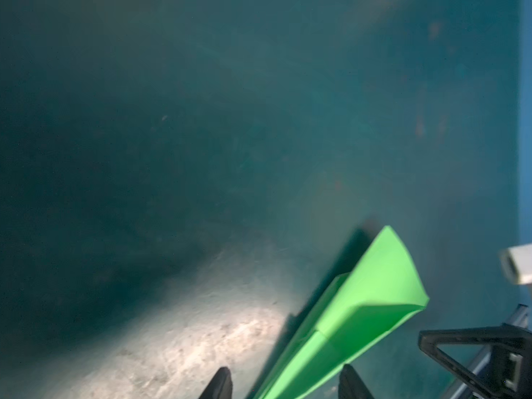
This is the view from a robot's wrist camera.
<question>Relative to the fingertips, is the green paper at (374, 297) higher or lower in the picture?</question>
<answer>Higher</answer>
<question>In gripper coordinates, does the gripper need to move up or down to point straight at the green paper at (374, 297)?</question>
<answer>Down</answer>
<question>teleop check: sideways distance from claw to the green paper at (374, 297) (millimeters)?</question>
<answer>Right: 79 mm</answer>
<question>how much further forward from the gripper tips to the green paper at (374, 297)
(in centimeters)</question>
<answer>10.1 cm</answer>
